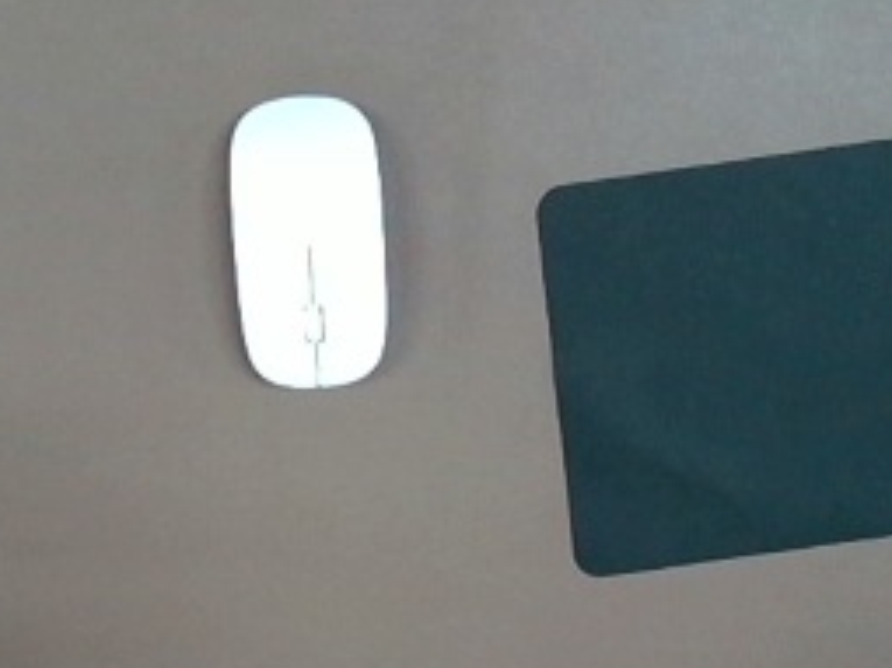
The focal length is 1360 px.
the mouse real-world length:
112mm
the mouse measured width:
58mm
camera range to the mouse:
520mm
